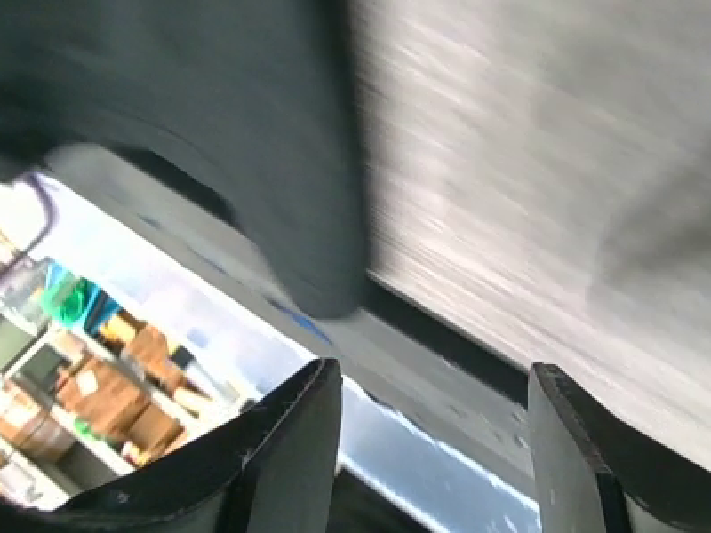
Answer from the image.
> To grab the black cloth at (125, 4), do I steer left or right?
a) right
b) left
b)
